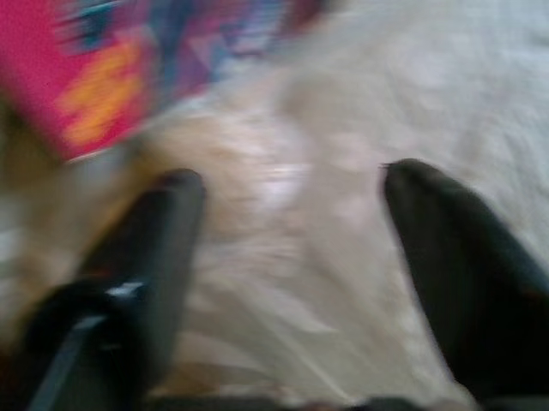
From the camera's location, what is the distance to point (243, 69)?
0.462 ft

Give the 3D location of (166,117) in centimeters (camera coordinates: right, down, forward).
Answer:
(-3.9, -3.2, 12.8)

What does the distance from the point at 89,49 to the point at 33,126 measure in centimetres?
3.2

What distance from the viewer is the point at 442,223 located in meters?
0.07

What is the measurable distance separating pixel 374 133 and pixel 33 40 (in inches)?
6.41

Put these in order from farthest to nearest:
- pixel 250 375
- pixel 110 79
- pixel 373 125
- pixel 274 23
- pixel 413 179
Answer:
pixel 373 125
pixel 250 375
pixel 274 23
pixel 110 79
pixel 413 179

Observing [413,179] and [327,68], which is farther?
[327,68]

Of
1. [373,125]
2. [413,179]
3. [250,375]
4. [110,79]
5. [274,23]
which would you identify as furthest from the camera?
[373,125]

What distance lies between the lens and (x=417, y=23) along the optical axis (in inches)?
8.53

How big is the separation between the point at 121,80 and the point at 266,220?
3.22 inches

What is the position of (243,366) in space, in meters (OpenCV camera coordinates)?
(-0.015, 0.079, 0.169)

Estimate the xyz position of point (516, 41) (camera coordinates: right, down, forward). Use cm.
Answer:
(20.5, -13.7, 29.0)

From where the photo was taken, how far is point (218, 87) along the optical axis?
13.6 centimetres

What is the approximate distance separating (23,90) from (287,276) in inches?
5.07

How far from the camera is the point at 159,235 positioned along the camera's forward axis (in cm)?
6.5

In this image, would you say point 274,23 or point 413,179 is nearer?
point 413,179

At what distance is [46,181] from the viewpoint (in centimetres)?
12.3

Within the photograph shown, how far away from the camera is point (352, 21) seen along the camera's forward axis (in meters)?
0.18

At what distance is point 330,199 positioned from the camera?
183 millimetres

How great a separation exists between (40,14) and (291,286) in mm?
144

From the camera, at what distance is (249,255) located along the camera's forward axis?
0.525 feet

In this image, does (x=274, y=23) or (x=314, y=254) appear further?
(x=314, y=254)

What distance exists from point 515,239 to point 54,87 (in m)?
0.12
